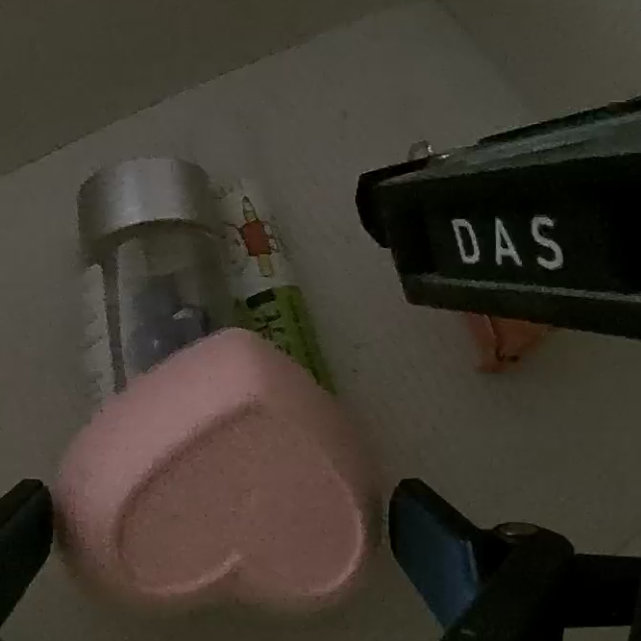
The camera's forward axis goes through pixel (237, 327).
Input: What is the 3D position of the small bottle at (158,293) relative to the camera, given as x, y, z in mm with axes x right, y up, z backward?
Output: (-15, 7, -174)
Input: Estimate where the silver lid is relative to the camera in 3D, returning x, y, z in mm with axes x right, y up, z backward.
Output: (-19, 34, -181)
